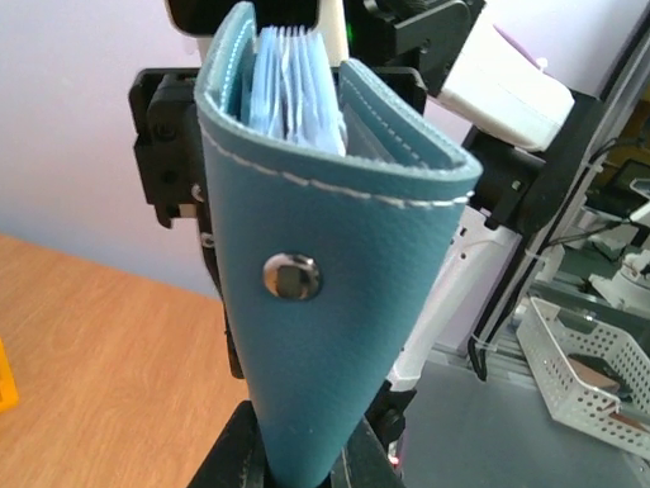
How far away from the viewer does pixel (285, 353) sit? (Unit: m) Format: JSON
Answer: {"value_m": 0.061}
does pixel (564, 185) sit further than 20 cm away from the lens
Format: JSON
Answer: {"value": true}
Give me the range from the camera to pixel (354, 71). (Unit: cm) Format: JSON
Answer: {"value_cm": 7.8}
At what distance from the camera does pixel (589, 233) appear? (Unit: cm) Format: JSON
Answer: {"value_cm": 76.9}
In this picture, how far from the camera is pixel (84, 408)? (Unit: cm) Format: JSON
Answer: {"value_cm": 53.1}
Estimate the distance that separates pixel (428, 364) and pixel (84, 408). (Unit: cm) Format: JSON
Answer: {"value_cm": 53.1}
